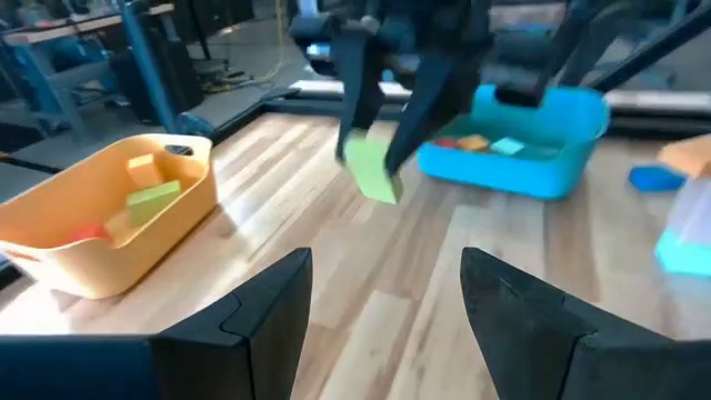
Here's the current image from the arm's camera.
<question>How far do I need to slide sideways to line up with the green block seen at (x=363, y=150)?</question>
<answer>0.7 cm to the left.</answer>
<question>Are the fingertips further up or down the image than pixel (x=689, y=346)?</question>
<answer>Up.</answer>
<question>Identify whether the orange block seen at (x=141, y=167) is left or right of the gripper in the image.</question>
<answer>Left.</answer>
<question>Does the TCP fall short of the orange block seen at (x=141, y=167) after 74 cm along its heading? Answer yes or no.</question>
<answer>No.</answer>
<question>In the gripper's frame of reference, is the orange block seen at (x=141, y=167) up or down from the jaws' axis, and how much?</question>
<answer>5.1 cm down.</answer>
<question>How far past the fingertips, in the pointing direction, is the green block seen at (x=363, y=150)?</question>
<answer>Approximately 12.9 cm.</answer>
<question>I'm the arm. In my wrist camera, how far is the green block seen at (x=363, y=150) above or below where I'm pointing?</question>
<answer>0.9 cm up.</answer>
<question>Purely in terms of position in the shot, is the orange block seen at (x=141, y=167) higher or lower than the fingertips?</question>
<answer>Higher.</answer>
